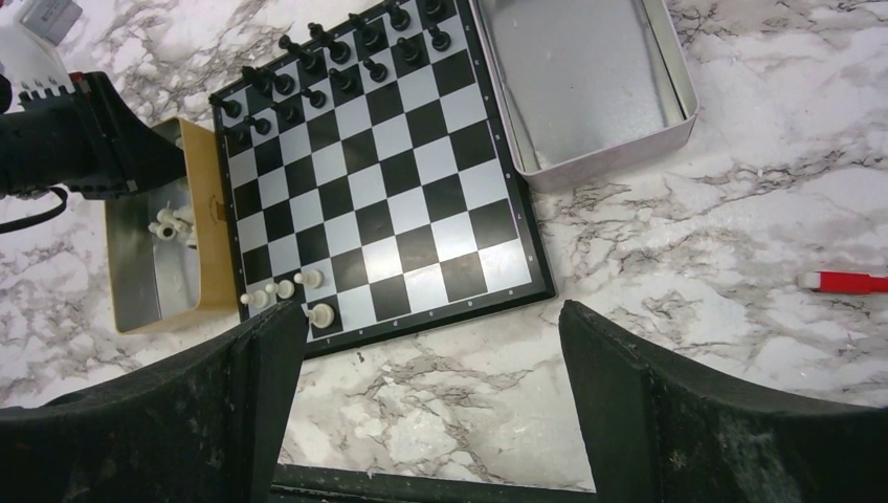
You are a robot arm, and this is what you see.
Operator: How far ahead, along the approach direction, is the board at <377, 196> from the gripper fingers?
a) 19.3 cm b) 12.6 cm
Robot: a
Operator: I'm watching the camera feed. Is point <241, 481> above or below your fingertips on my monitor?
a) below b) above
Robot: a
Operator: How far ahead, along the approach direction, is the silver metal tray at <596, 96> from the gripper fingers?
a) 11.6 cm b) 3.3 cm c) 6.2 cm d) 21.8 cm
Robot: d
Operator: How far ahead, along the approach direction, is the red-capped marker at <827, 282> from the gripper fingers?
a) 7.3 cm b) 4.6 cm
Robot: a
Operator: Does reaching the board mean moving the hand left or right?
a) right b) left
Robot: b
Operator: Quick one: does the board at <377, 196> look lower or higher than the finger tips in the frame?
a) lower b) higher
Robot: b
